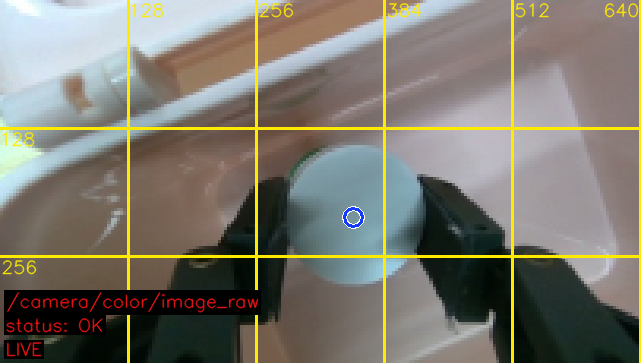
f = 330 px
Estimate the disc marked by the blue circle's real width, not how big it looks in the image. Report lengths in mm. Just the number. 36
